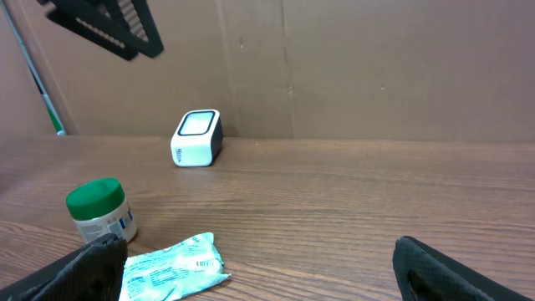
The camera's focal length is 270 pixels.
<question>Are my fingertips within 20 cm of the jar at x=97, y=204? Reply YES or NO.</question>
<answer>NO</answer>
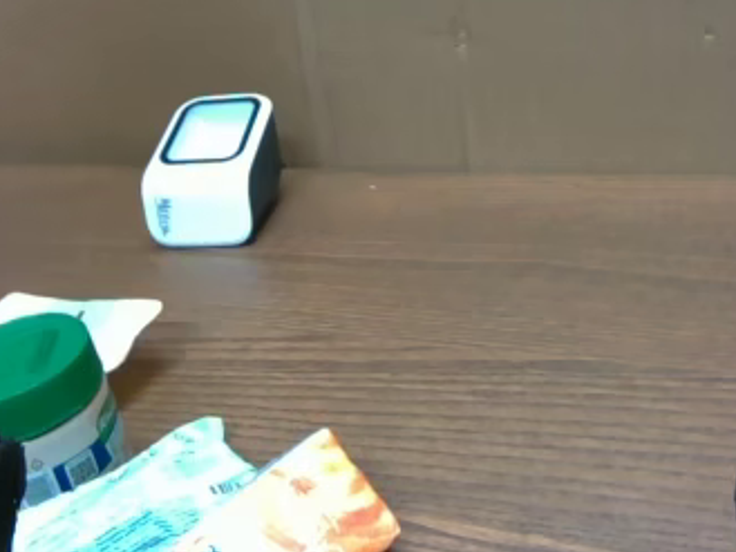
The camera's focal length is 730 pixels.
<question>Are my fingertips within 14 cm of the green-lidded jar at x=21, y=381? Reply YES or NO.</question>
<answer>NO</answer>
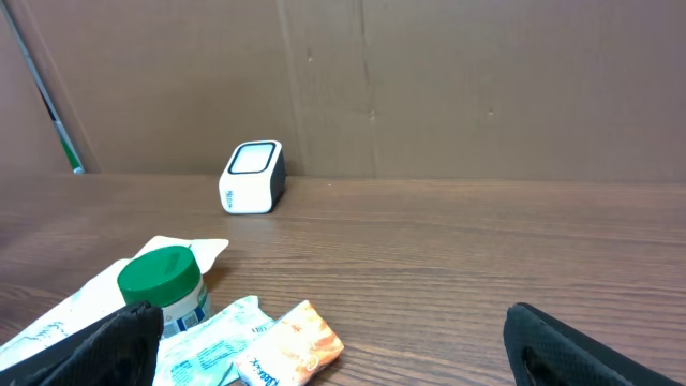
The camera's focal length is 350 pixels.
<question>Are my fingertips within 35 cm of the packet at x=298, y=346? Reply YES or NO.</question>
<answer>YES</answer>
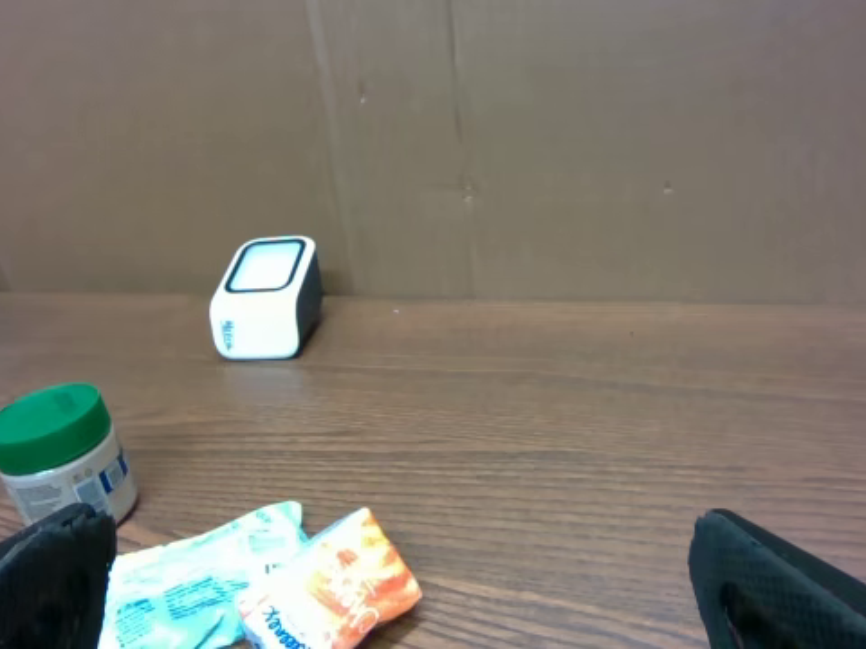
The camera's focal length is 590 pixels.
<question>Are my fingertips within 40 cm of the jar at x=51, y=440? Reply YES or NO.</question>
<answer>YES</answer>
